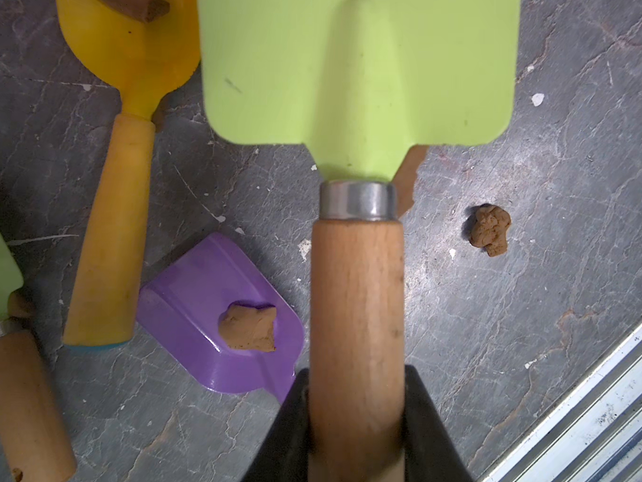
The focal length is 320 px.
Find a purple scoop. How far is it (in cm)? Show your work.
Location: (218, 316)
Edges: (185, 369), (272, 287)
Apparent size = sqrt((272 - 185)^2 + (369 - 287)^2) = 120 px
True size ≈ 6.6 cm
Distance = focal length * true size / apparent size = 320 * 6.6 / 120 = 17.6 cm
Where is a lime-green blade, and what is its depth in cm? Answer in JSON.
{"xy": [360, 47], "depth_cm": 6.8}
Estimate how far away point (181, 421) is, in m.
0.198
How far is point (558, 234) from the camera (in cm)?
19.7
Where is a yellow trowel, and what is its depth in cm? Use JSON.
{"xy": [126, 37], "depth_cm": 16.0}
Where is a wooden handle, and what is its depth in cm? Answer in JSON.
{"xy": [355, 292], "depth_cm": 6.3}
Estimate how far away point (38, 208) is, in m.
0.175
